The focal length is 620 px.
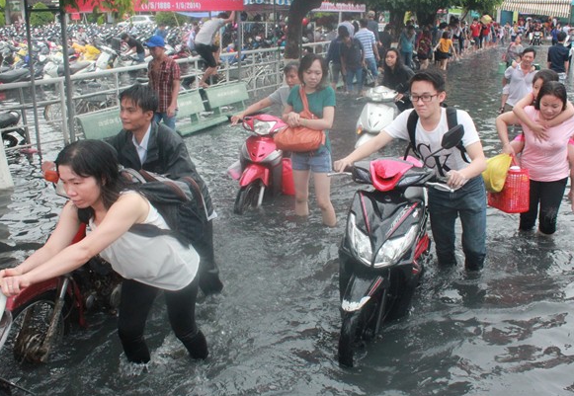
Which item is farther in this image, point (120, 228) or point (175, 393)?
point (175, 393)

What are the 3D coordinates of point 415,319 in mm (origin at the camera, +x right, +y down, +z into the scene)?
(903, 854, 4350)

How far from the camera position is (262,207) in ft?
22.4

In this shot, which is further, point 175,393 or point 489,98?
point 489,98

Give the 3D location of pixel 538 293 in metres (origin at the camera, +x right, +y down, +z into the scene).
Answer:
(1.94, 0.74, 4.76)

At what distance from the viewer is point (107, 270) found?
13.6 ft

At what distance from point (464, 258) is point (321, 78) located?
198 cm

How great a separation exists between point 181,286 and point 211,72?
10.8m

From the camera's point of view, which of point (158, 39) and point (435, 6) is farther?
point (435, 6)

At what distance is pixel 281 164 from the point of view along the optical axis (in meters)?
6.92

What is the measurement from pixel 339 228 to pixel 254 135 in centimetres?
140

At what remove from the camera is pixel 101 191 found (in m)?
2.84

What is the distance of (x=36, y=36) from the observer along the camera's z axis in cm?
3062

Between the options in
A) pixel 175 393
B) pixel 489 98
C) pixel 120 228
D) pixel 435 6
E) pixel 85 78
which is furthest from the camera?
pixel 435 6

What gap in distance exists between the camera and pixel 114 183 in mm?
2875

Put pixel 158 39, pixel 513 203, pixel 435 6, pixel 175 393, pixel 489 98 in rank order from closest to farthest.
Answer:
pixel 175 393
pixel 513 203
pixel 158 39
pixel 489 98
pixel 435 6

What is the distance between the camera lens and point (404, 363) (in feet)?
12.5

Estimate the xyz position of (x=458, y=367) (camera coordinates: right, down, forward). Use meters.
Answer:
(1.05, 1.04, 3.79)

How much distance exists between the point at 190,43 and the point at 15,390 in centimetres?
1542

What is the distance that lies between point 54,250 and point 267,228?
3.37 m

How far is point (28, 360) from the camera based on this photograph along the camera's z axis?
376cm

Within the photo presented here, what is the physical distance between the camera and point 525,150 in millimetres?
5401

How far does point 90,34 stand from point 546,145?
30810 mm
